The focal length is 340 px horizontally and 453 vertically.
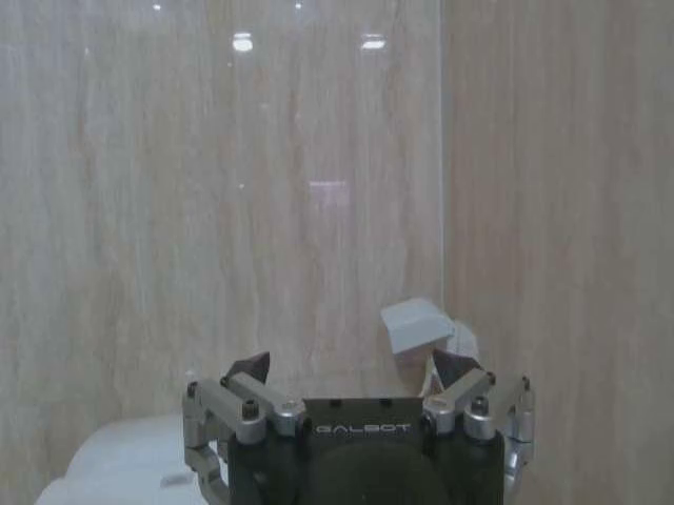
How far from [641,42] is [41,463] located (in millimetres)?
1004

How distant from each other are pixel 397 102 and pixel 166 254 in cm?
51.3

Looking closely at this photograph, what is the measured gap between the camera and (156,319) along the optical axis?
26.33 inches

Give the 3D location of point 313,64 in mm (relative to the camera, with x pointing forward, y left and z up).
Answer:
(664, 53, 280)

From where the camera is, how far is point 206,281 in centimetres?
66.4

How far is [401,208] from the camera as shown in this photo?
0.701m

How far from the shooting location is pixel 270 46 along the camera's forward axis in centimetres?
65.9

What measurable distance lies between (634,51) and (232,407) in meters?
0.354

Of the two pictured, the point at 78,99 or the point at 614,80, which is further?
the point at 78,99

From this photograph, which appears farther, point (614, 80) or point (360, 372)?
point (360, 372)

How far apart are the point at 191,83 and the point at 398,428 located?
670 mm

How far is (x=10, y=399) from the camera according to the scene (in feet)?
2.124

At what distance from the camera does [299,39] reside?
26.18 inches

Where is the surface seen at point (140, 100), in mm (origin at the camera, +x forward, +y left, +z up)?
(642, 379, 221)

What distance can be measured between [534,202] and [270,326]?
0.492 meters

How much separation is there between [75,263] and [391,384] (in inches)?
25.58

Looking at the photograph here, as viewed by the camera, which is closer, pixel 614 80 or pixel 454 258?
pixel 614 80

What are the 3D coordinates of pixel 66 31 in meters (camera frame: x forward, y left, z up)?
(0.640, 0.517, 0.318)

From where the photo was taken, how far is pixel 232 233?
2.203 feet

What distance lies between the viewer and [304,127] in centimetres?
67.9

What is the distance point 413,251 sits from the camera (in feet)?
2.318
